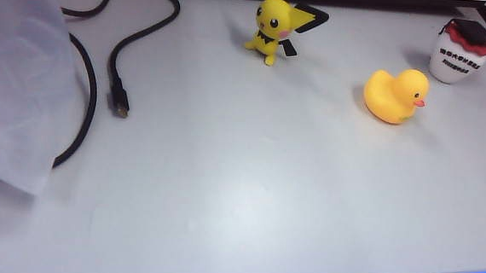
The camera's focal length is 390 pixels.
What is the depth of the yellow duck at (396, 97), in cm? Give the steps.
Real size ≈ 3.8 cm
Opposite edges: (396, 77), (396, 124)
Apparent size = 124 − 77 = 47 px
Distance = focal length × real size ÷ apparent size = 390 × 3.8 ÷ 47 = 31.5 cm
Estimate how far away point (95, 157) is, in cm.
22.9
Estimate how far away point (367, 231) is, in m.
0.252
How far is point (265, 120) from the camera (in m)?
0.291
